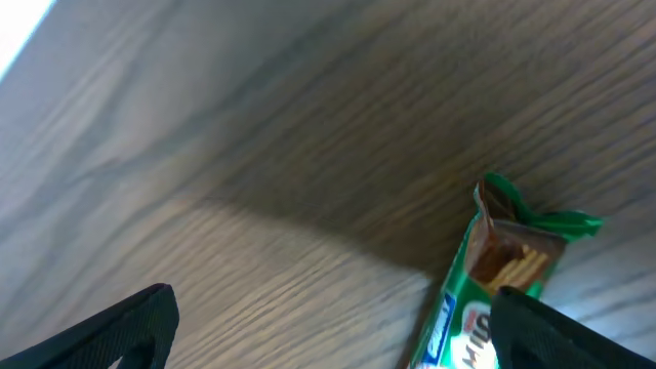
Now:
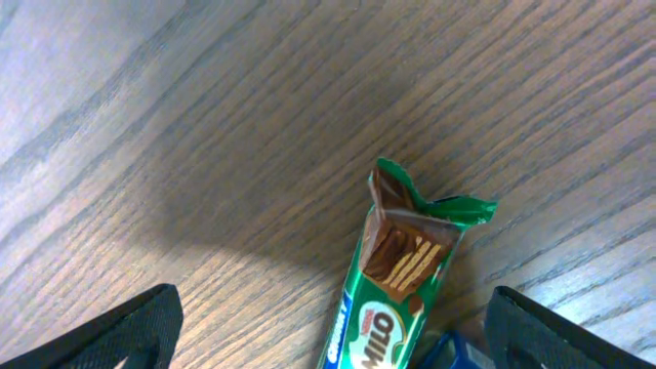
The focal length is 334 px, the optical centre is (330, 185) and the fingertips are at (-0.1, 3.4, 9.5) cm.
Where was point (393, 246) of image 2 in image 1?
[500, 252]
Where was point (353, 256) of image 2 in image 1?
[454, 260]
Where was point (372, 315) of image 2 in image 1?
[475, 314]
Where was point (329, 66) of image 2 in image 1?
[441, 87]
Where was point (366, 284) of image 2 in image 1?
[471, 286]
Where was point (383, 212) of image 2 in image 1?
[492, 221]
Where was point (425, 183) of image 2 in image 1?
[529, 198]
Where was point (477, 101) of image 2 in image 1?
[585, 126]
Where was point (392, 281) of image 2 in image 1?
[497, 284]
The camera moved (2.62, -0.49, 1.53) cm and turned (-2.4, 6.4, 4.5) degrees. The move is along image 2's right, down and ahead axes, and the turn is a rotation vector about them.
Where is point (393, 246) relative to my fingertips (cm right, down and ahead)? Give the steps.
Match in image 1: (500, 252)
Lens distortion: small
Without the rotation = (500, 252) rotated by (2.4, -6.4, -4.5) degrees = (458, 223)
Disparity in x = 458 − 393 = 65 px
Pixels from centre = 458 − 330 = 128 px
Depth = (focal length × move right − pixels from centre × move ahead) / disparity = (334 × 2.62 − 128 × 1.53) / 65 = (875.08 − 195.84) / 65 = 679.24 / 65 = 10.4 cm
Right of the camera = (x − centre x) × depth / focal length = (393 − 330) × 10.4 / 334 = 2.0 cm
Down from the camera = (y − centre y) × depth / focal length = (246 − 185) × 10.4 / 334 = 1.9 cm
From the fingertips = (right, down, depth) − fingertips = (2.0, 1.9, 10.4) − (-0.1, 3.4, 9.5) = (2.1, -1.5, 0.9) cm
Would the fingertips close on that exact spot? maybe
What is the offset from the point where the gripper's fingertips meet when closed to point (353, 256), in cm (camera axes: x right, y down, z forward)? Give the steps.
Match in image 1: (454, 260)
Lens distortion: small
Without the rotation = (454, 260) rotated by (2.4, -6.4, -4.5) degrees = (417, 235)
Disparity in x = 417 − 353 = 64 px
Pixels from centre = 417 − 330 = 87 px
Depth = (focal length × move right − pixels from centre × move ahead) / disparity = (334 × 2.62 − 87 × 1.53) / 64 = (875.08 − 133.11) / 64 = 741.97 / 64 = 11.6 cm
Right of the camera = (x − centre x) × depth / focal length = (353 − 330) × 11.6 / 334 = 0.8 cm
Down from the camera = (y − centre y) × depth / focal length = (256 − 185) × 11.6 / 334 = 2.5 cm
From the fingertips = (right, down, depth) − fingertips = (0.8, 2.5, 11.6) − (-0.1, 3.4, 9.5) = (0.9, -0.9, 2.1) cm
Would the fingertips close on that exact spot? no
